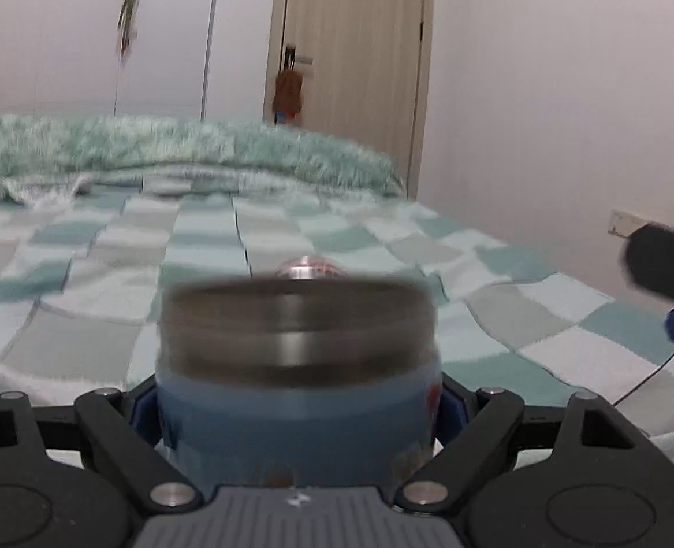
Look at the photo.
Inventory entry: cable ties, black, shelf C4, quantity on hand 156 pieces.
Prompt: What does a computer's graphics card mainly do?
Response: A graphics card mainly produces the images that are shown on the screen.

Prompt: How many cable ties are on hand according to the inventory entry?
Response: There are 156 pieces of black cable ties on hand.

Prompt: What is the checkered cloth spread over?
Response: A bed.

Prompt: What's the camera depth reading for the blue cup seen at (x=297, y=414)? Tell me briefly.
Response: About 0.09 m from the camera.

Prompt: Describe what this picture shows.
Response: A black gripper holds a blue container with a metallic rim in front of a bed with a green, grey and white checkered cover, with a wooden door and pale walls behind.

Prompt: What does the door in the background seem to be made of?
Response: The door seems to be made of light-coloured wood.

